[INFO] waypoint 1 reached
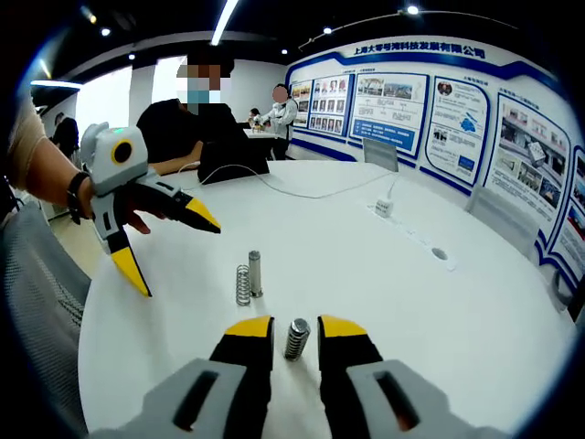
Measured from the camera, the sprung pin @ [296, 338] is 0.119 m away.
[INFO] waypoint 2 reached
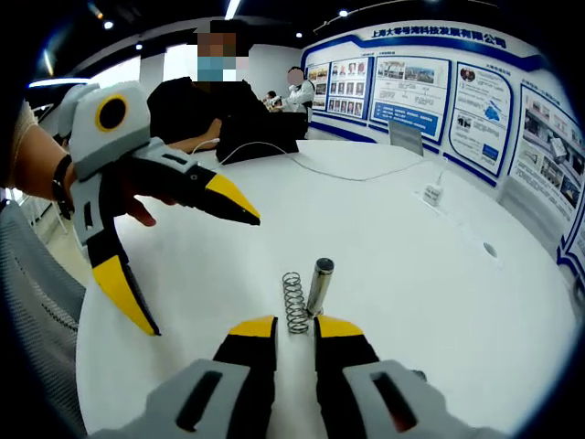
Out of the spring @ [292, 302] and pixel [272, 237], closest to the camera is the spring @ [292, 302].
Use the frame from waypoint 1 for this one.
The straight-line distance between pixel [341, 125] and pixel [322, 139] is 0.570 m.
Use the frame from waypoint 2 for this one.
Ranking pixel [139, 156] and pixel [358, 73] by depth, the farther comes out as pixel [358, 73].
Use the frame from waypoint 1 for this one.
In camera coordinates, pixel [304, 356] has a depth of 0.148 m.
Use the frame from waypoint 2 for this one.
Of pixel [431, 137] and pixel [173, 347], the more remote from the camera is pixel [431, 137].
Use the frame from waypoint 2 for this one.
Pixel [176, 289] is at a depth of 0.146 m.
